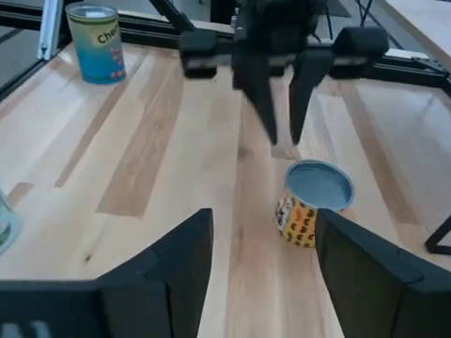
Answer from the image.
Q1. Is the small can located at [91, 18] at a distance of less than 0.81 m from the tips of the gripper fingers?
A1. yes

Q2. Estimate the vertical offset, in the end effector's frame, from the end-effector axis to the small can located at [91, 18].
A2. up by 0.104 m

